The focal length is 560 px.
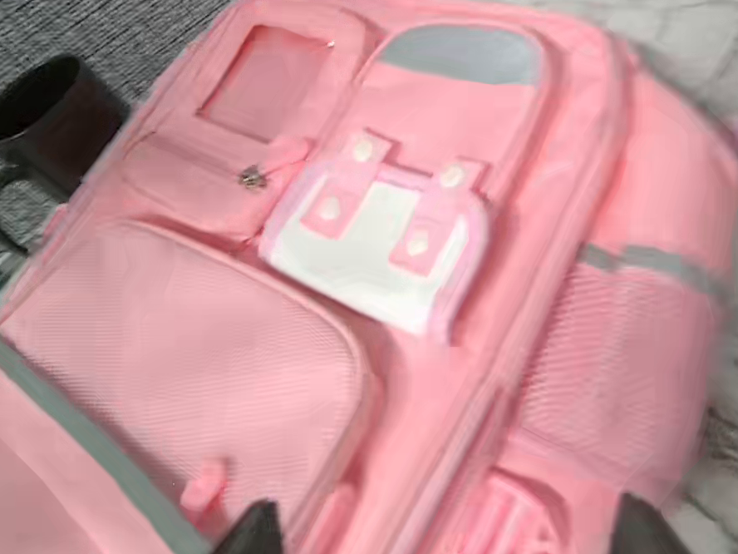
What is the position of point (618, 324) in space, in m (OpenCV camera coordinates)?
(0.092, 0.016, 0.195)

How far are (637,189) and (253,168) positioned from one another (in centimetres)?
18.9

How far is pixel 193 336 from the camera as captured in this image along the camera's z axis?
0.855 feet

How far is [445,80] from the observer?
0.920ft

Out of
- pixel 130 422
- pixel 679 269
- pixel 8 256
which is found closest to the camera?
pixel 679 269

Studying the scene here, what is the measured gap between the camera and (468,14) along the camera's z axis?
30.2 cm

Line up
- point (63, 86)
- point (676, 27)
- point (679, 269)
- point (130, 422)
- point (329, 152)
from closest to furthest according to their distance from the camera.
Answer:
point (679, 269) → point (130, 422) → point (329, 152) → point (676, 27) → point (63, 86)

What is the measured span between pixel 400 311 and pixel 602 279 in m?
0.08

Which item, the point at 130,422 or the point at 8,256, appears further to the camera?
the point at 8,256

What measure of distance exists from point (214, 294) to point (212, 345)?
2.3 cm

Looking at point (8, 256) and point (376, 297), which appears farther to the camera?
point (8, 256)

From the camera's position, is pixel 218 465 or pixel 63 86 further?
pixel 63 86

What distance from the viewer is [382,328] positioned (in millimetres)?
232

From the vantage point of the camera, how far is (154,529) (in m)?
0.22

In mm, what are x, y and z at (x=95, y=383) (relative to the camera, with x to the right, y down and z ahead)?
(-116, 42, 269)

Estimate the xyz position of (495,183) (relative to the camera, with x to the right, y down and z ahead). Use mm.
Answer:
(57, -39, 238)

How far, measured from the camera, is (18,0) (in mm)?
459

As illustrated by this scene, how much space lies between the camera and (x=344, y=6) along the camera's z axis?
1.132ft

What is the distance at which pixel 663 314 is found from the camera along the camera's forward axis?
0.635 ft

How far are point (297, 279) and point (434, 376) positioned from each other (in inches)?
3.16

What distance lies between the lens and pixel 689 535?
19.9 centimetres

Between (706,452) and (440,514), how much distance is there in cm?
10.8

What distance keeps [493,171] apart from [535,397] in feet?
0.31
